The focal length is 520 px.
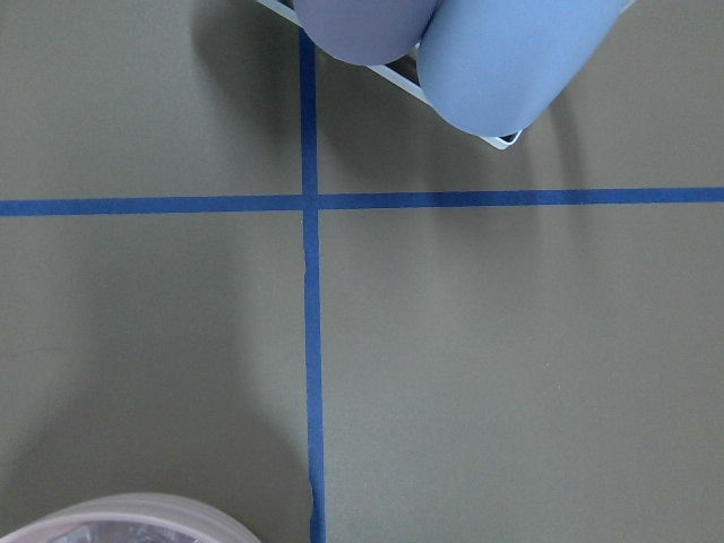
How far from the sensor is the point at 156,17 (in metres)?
0.335

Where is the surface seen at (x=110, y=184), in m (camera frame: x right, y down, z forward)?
(-0.162, -0.054, 0.335)

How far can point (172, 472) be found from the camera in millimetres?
340

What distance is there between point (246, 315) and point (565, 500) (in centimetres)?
25.1

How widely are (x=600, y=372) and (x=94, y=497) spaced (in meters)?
0.345

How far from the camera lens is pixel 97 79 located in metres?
0.333

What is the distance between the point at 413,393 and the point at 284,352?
0.296ft

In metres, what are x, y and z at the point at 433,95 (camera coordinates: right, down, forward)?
(0.037, -0.092, 0.277)

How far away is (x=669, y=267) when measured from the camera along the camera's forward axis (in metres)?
0.361

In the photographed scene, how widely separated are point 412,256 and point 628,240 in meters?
0.150

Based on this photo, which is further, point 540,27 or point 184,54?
point 184,54

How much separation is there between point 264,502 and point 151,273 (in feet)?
0.549

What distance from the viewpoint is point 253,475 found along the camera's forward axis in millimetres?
343

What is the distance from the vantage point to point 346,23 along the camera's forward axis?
9.98 inches

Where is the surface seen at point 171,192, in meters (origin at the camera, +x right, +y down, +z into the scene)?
(-0.124, -0.050, 0.337)

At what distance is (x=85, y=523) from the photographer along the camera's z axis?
1.007 ft

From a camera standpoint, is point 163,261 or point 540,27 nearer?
point 540,27

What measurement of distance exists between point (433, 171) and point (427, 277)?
0.071 m

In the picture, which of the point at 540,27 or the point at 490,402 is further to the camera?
the point at 490,402

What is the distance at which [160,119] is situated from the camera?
1.103ft

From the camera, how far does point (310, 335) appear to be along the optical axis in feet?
1.132
